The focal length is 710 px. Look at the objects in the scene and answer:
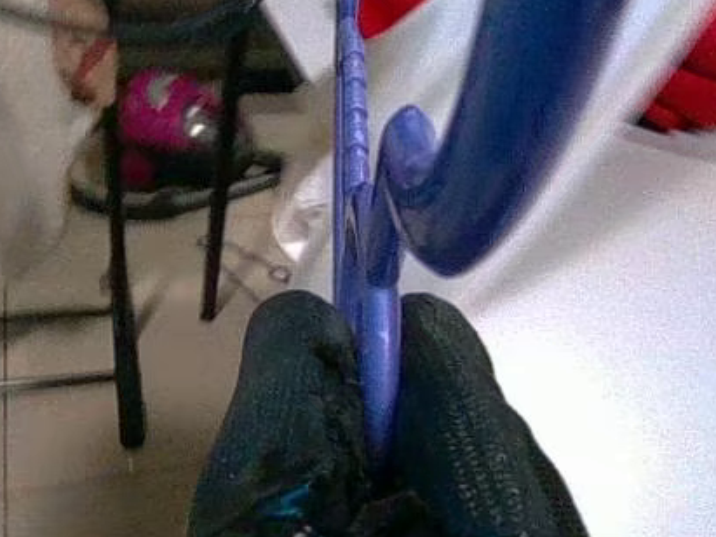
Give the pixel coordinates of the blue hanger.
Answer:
[366,246]

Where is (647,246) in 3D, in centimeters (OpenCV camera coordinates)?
(16.1, -1.2, 40.7)

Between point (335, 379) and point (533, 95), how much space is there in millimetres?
33

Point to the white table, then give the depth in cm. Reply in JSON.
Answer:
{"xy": [655, 448], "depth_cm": 30.0}

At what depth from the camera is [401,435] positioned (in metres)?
0.069

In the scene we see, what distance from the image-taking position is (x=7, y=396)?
1015mm

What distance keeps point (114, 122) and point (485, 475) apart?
2.652ft

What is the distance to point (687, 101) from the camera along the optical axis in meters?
0.526

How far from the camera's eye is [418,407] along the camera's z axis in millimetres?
70

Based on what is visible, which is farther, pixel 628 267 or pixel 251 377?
pixel 628 267

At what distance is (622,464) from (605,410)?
27mm

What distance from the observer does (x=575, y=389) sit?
31.6 centimetres

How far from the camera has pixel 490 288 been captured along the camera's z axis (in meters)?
0.355

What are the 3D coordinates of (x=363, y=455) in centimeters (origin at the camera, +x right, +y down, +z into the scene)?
(0.0, 1.8, 6.7)

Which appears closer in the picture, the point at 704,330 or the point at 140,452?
the point at 704,330

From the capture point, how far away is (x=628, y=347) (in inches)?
13.51

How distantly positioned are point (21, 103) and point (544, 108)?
81.5 cm

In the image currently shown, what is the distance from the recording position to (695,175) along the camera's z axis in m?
0.477

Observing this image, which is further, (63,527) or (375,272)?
(63,527)
